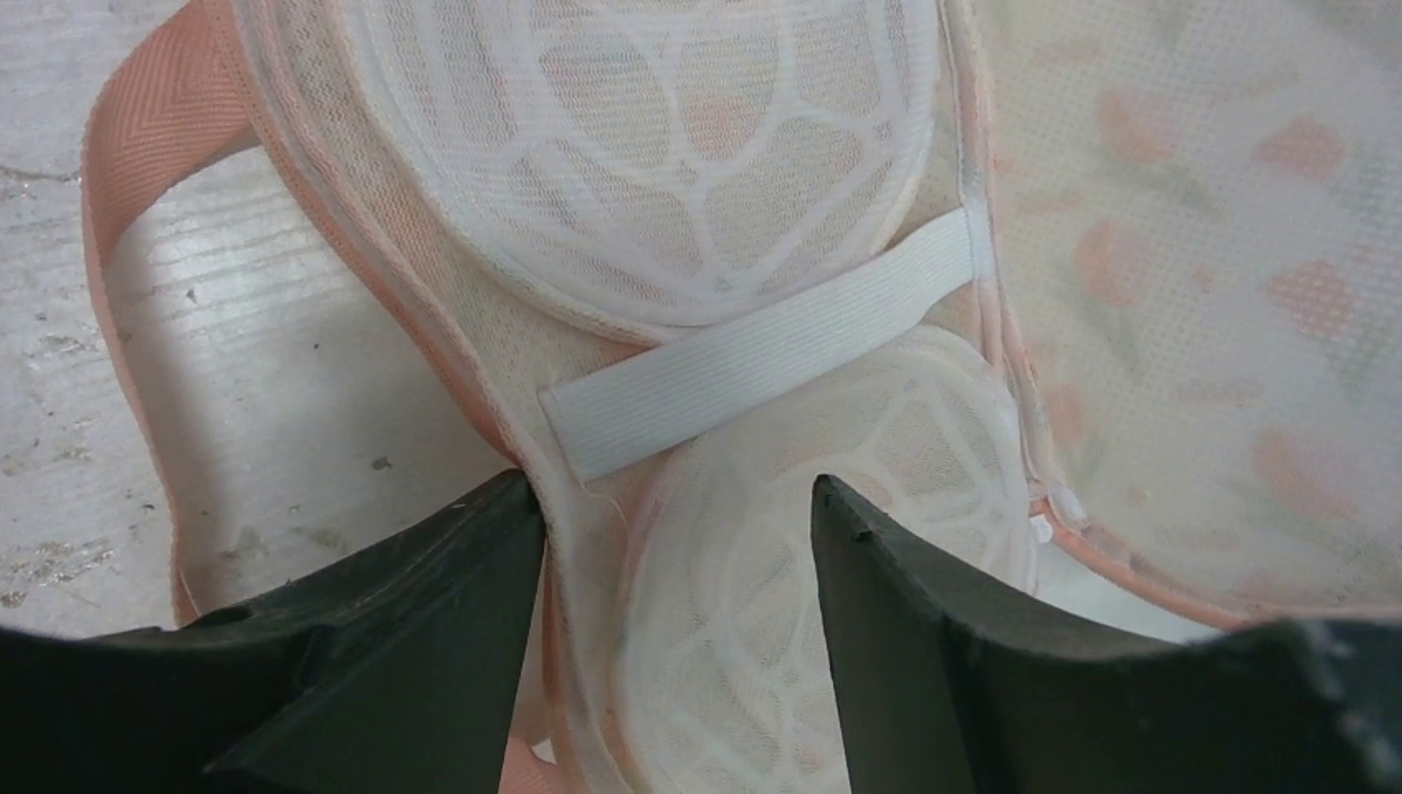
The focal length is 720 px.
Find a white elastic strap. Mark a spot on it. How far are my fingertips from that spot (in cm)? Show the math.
Where the fingertips would meet: at (672, 487), depth ~ 14.9 cm
White elastic strap: at (761, 356), depth ~ 18.1 cm
Ahead = object depth - fingertip depth = 18.1 - 14.9 = 3.2 cm
Right of the fingertips ~ 2.1 cm
Down from the fingertips ~ -2.9 cm
Distance = sqrt(ahead**2 + right**2 + down**2) = sqrt(3.2**2 + 2.1**2 + (-2.9)**2) = 4.8 cm
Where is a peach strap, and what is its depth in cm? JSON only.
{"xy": [124, 199], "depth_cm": 13.9}
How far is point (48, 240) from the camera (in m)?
0.14
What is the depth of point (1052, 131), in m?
0.22
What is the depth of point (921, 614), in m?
0.08
